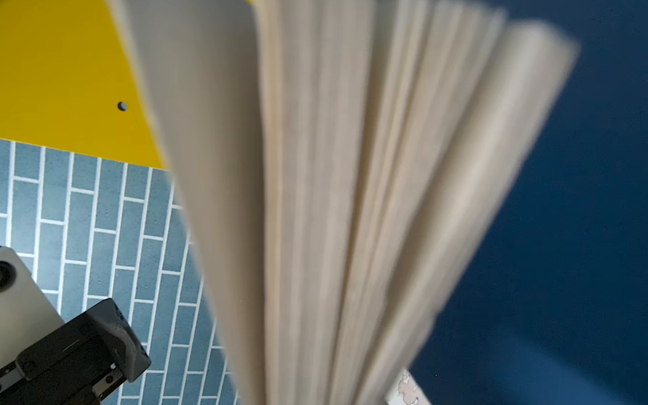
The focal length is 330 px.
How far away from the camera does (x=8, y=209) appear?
487mm

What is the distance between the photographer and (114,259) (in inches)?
22.29

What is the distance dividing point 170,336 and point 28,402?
0.474 meters

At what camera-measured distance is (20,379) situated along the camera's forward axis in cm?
20.3

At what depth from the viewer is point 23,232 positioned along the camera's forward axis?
50.4 cm

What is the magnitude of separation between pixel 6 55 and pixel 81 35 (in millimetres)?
45

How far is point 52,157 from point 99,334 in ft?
1.330

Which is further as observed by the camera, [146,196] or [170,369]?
[170,369]

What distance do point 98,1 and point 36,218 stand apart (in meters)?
0.489

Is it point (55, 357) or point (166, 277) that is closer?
point (55, 357)

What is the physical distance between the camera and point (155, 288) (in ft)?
1.991

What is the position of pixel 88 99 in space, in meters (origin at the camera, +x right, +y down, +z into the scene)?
(-0.157, -0.064, 0.203)

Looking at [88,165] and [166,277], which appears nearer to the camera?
[88,165]

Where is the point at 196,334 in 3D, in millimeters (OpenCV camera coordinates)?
(-268, 258, 662)

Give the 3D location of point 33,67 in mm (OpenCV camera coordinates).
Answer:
(-183, -79, 188)

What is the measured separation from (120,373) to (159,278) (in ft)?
1.300

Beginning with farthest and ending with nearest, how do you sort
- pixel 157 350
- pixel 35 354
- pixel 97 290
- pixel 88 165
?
pixel 157 350 > pixel 97 290 > pixel 88 165 > pixel 35 354

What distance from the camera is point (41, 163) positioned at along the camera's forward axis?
19.25 inches

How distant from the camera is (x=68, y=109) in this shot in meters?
0.201

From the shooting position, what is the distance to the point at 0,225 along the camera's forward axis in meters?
0.489

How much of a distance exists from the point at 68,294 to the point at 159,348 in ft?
0.651

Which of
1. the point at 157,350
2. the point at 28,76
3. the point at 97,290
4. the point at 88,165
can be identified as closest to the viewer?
the point at 28,76

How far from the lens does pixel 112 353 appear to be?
0.789 ft
